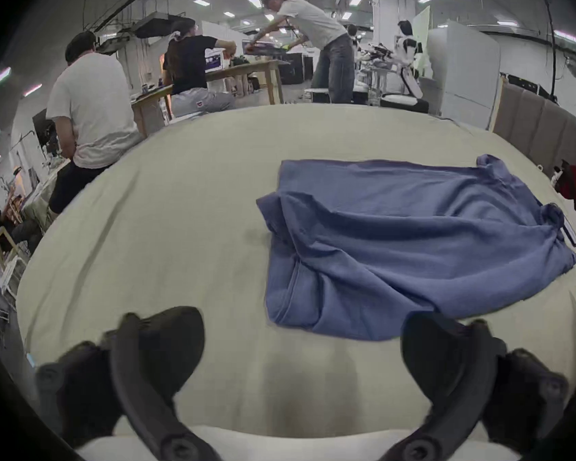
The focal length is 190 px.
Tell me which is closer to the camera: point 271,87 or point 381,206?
point 381,206

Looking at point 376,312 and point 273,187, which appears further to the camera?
point 273,187

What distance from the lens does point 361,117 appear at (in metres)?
0.56

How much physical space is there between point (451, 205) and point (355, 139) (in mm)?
277

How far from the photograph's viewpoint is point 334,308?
151mm

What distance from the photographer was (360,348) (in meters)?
0.12

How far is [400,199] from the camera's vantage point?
0.23 meters

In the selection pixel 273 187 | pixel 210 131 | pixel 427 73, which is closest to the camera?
pixel 273 187

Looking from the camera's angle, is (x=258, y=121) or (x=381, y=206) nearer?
(x=381, y=206)

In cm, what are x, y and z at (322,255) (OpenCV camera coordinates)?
(3.2, 2.4, 18.0)

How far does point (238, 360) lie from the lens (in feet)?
0.42

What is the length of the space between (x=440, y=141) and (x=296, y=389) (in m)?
0.65

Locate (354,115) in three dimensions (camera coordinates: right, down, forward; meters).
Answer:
(0.231, -0.405, 0.575)

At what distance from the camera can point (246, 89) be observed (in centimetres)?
488.7

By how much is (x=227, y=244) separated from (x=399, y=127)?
0.60m

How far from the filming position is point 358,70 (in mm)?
2624

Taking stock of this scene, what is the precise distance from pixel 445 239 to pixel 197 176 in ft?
1.34

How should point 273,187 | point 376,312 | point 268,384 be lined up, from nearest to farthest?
1. point 268,384
2. point 376,312
3. point 273,187

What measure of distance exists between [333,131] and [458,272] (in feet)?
1.43

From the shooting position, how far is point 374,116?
0.57m

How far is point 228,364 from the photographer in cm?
12.6

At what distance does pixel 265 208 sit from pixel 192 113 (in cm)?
142.6

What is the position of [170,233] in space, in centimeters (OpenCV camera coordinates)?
(-16.2, 0.6, 23.5)
